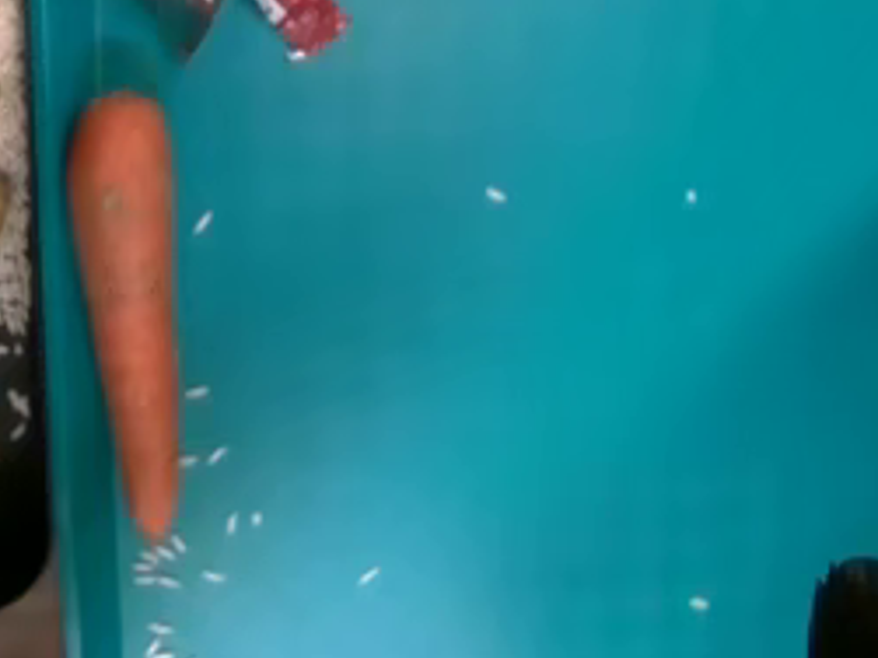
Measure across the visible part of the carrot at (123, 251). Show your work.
Real size ~ 12.3 cm
Edge pixels: (115, 95), (137, 522)
Size in the image = sqrt((137 - 115)**2 + (522 - 95)**2) = 428 px
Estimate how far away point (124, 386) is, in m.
0.316
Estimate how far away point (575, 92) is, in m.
0.327
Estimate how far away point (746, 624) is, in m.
0.357
